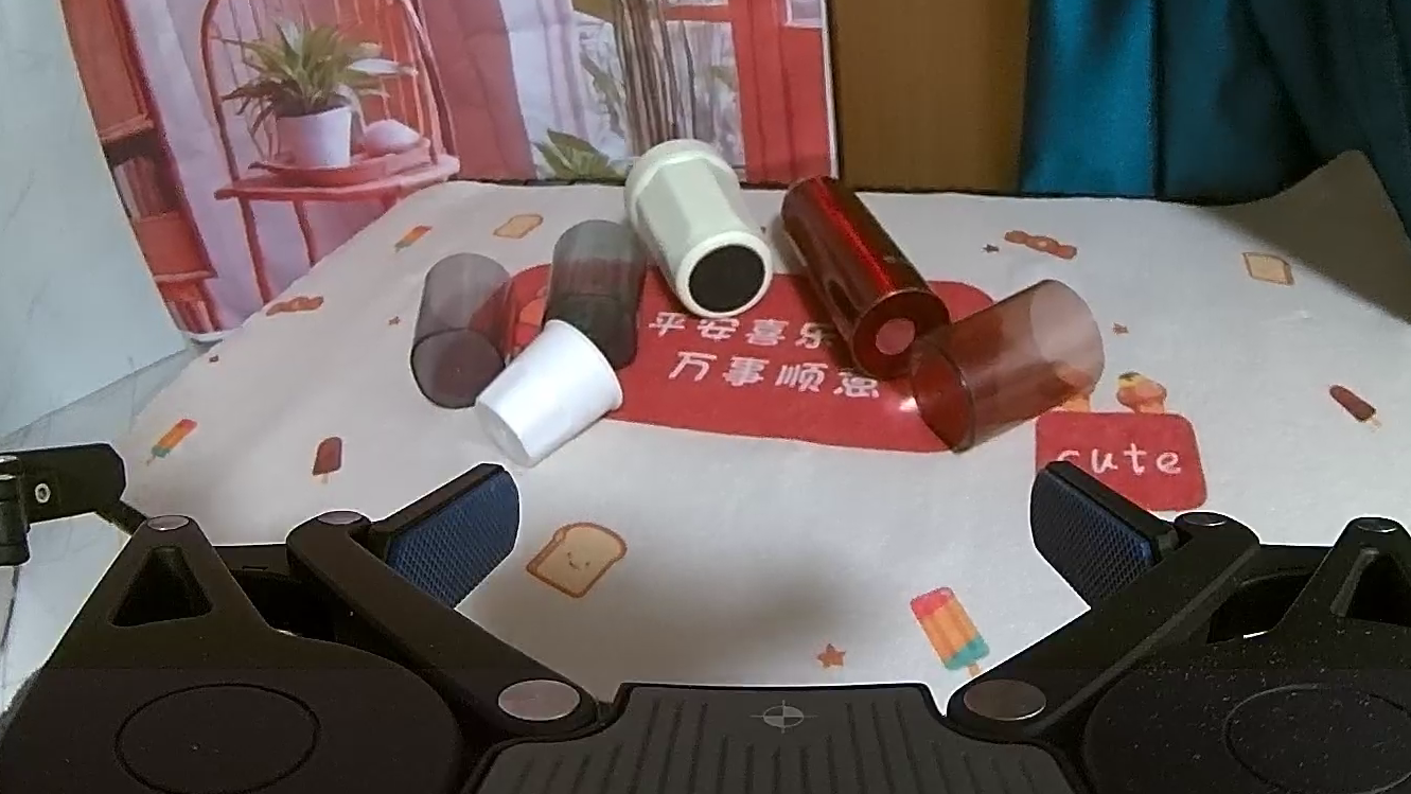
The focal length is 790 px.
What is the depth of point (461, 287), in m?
0.50
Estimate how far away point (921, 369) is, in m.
0.43
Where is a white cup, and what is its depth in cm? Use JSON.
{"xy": [560, 385], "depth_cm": 42.8}
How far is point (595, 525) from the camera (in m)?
0.40
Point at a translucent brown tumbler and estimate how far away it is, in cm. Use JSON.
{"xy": [1002, 366], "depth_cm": 39.6}
